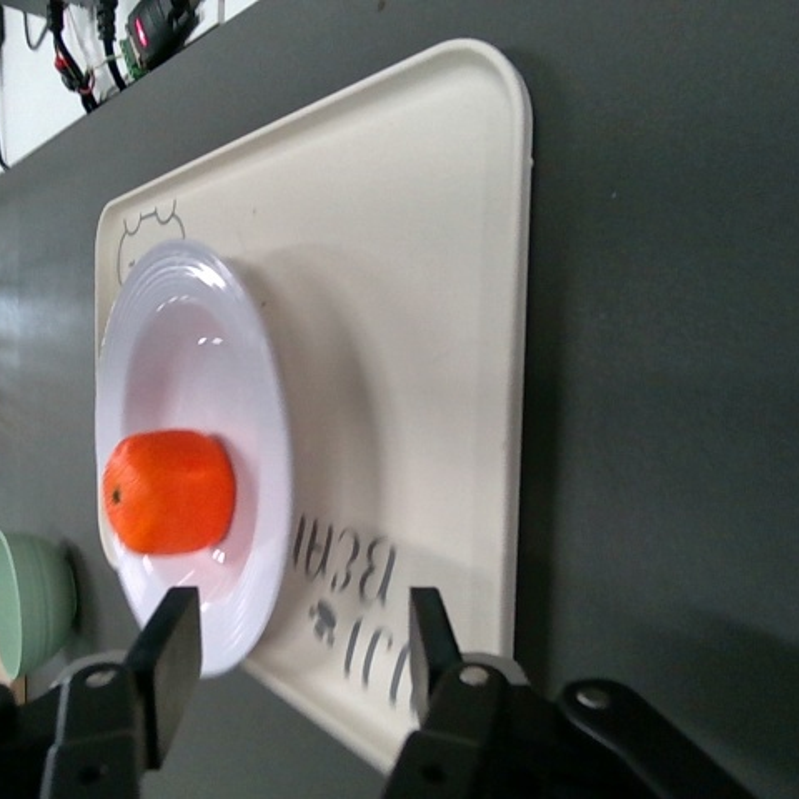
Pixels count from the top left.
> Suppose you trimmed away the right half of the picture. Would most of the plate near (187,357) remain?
yes
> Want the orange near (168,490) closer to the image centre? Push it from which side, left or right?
left
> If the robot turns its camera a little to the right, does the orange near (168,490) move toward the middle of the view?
no
